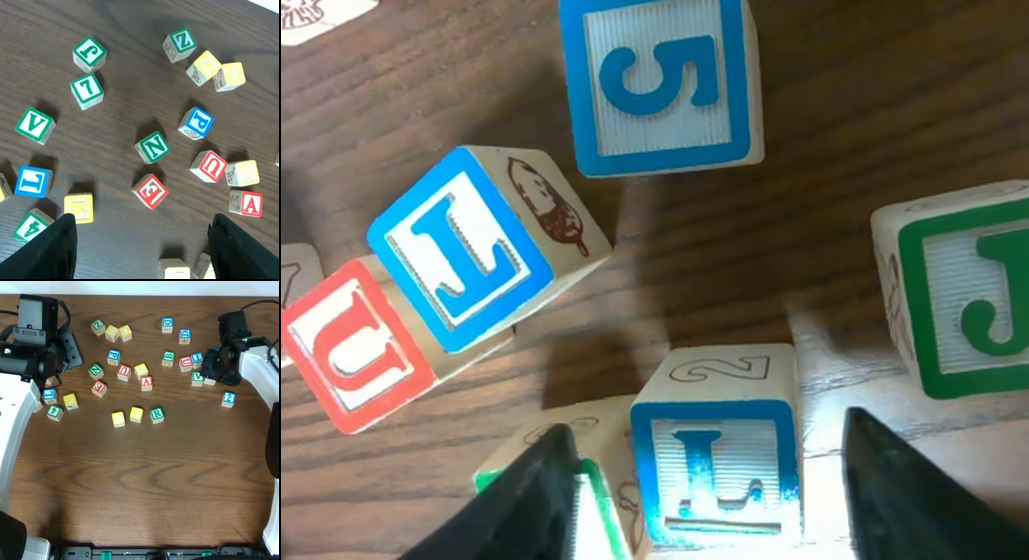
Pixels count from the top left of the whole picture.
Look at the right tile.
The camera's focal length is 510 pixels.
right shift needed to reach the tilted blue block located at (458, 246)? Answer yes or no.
no
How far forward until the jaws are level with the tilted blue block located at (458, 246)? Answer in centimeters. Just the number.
1.6
